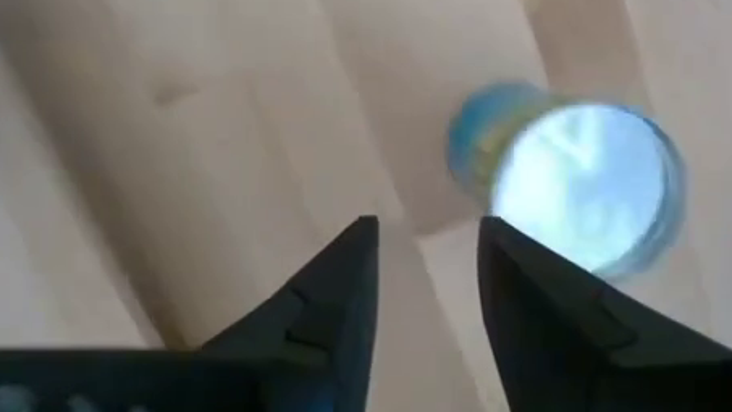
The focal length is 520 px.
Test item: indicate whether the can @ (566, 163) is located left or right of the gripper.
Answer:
right
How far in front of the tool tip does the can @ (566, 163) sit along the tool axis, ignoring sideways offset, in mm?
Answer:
approximately 67 mm
